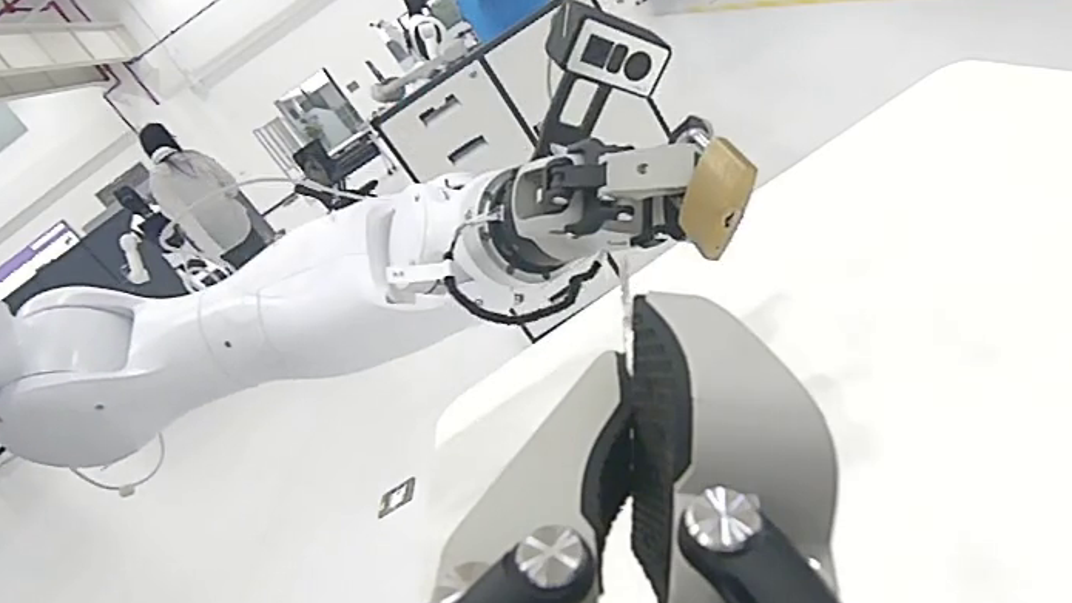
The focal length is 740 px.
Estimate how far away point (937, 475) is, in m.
0.325
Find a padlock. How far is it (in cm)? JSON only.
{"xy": [718, 185], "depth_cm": 34.6}
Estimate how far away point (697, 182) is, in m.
0.352
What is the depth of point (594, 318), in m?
0.692
